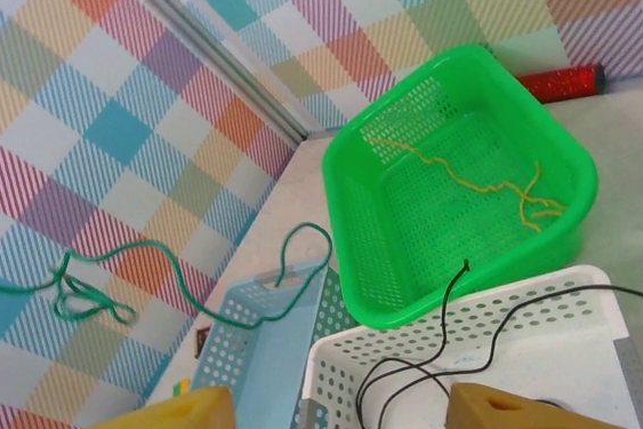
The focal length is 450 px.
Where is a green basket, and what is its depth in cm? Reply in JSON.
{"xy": [407, 224], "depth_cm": 61.8}
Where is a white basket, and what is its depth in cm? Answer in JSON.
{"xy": [563, 352], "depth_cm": 39.9}
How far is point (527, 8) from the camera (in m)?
0.530
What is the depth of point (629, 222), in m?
0.426
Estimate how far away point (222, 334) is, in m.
0.650
